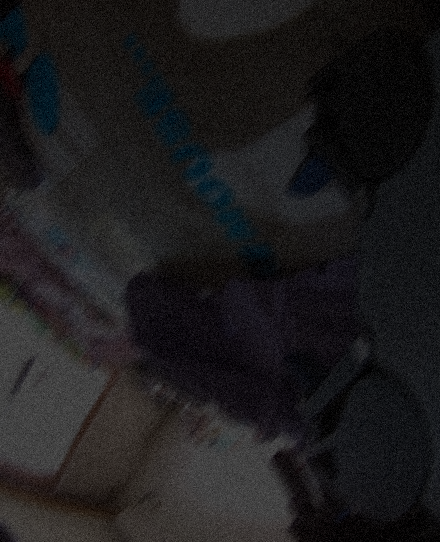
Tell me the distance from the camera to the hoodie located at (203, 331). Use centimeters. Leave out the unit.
27.4
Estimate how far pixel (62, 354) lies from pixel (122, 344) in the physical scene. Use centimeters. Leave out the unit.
56.1
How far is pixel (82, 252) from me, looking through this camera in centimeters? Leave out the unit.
55.3
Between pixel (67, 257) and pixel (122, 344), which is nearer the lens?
pixel (67, 257)
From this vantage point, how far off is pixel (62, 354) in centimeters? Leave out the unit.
156.6
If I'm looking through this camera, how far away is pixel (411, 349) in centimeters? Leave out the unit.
3.9
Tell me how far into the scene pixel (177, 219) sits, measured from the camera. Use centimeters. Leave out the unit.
24.4
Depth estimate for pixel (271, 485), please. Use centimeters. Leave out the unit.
135.6
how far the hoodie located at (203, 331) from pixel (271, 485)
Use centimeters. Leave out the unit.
187.6
